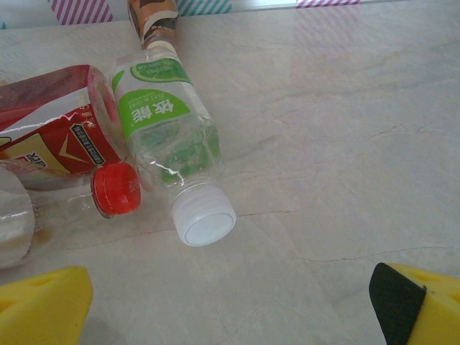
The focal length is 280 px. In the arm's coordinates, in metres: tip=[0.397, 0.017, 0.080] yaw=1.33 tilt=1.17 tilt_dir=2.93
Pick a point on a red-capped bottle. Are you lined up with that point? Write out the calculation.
Red-capped bottle: at (117, 190)
Where the gripper would land if it went straight down: (241, 328)
Offset right in the picture ≈ -0.065 m
Offset up in the picture ≈ 0.061 m
Picture right, in the arm's axes = (cos(yaw), sin(yaw)) = (cos(1.33), sin(1.33)) = (0.238, 0.971)
Picture up, in the arm's axes = (-sin(yaw), cos(yaw)) = (-0.971, 0.238)
Move = offset right * picture right + offset up * picture up = -0.065 * (0.238, 0.971) + 0.061 * (-0.971, 0.238) = (-0.075, -0.049) m
New position = tip + move = (0.397, 0.017) + (-0.075, -0.049) = (0.322, -0.032) m
Length of the move = sqrt((-0.075)^2 + (-0.049)^2) = 0.090 m
Lined up (within 0.02 m)? 0.090 >= 0.02, so no
